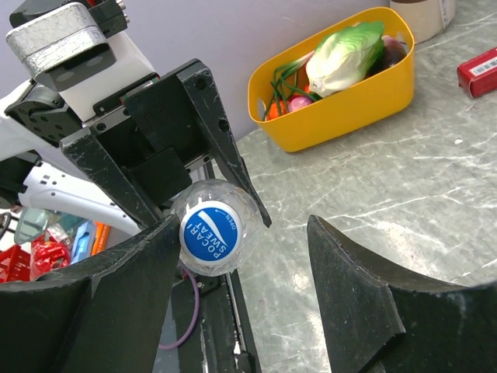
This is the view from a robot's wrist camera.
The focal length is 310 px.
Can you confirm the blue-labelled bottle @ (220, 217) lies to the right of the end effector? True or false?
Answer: false
